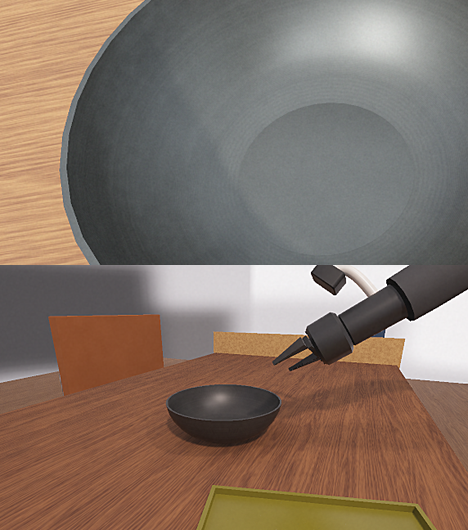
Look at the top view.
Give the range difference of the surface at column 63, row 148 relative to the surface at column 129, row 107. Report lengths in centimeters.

-3.8cm

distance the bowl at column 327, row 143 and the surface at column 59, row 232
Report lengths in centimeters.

14.0cm

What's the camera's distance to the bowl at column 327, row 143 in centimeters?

28.5cm

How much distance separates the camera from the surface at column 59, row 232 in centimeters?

30.1cm

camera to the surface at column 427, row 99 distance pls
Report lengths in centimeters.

27.7cm

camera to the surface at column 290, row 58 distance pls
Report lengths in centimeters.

30.8cm

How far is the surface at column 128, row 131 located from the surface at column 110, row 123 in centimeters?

1.0cm

